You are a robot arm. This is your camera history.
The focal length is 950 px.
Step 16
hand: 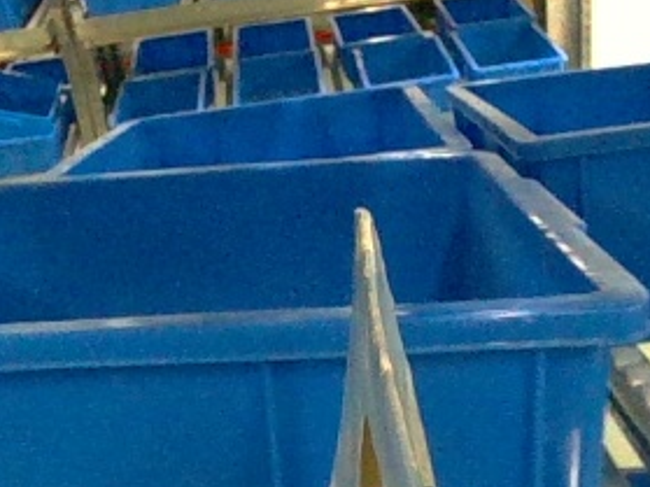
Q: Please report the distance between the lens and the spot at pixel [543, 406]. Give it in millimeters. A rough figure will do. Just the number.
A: 346
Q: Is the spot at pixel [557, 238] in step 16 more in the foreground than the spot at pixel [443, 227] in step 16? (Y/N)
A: Y.
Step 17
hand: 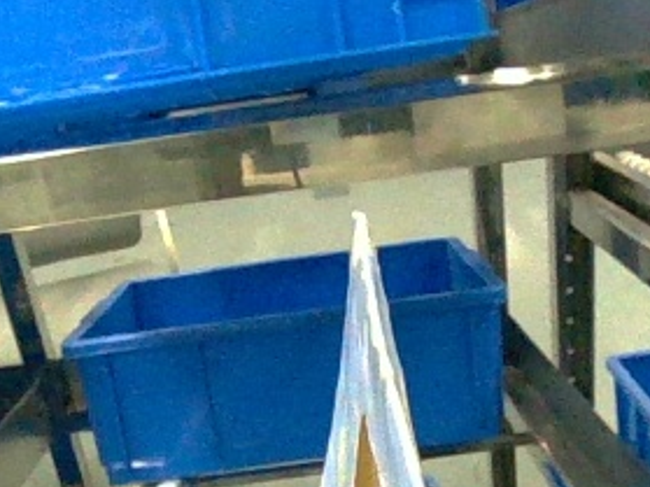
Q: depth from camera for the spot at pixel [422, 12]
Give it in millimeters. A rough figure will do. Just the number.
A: 444
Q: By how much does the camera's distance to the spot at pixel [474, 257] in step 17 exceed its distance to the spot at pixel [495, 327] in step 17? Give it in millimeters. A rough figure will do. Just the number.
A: 164
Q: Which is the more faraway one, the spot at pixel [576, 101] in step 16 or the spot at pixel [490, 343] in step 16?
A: spot at pixel [576, 101] in step 16
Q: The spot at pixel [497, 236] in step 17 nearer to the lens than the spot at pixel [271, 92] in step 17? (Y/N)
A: N.
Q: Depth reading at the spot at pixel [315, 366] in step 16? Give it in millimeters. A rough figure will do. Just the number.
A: 341
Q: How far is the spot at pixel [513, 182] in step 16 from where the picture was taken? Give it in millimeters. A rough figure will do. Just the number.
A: 559
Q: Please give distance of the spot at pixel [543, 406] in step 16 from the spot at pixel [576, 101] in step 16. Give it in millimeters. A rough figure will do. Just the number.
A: 766
